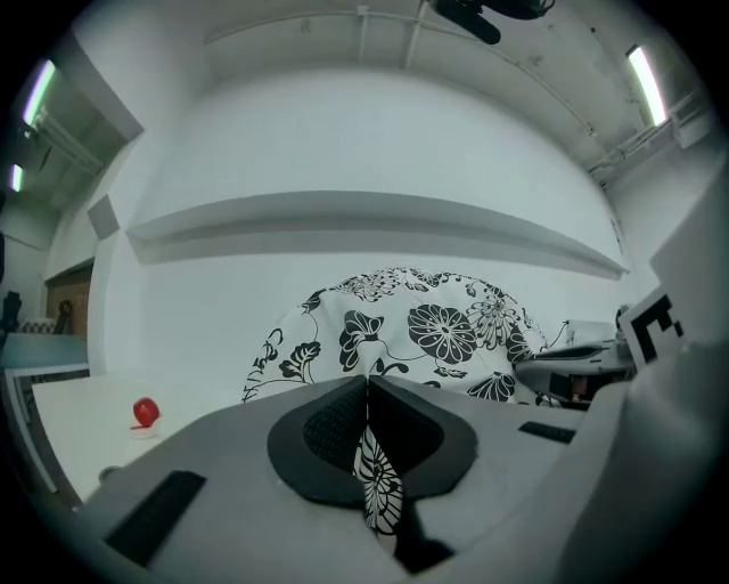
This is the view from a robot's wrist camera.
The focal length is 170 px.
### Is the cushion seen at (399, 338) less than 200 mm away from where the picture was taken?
yes

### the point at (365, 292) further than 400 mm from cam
no

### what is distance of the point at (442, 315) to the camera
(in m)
The depth is 0.178 m.

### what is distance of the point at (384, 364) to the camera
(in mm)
Roughly 133 mm.

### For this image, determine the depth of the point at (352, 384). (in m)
Roughly 0.085 m from the viewpoint.

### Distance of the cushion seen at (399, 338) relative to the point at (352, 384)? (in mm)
About 73 mm, straight-line.

